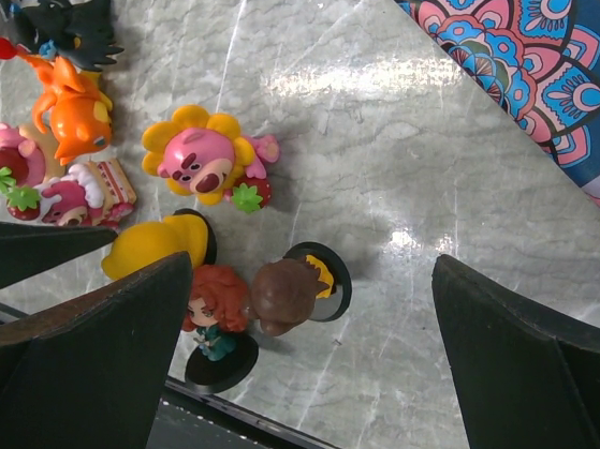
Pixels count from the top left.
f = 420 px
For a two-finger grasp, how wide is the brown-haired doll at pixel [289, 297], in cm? 3.2 cm.
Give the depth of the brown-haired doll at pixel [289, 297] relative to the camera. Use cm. 18.4 cm.
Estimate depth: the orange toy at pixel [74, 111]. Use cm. 27.8 cm.
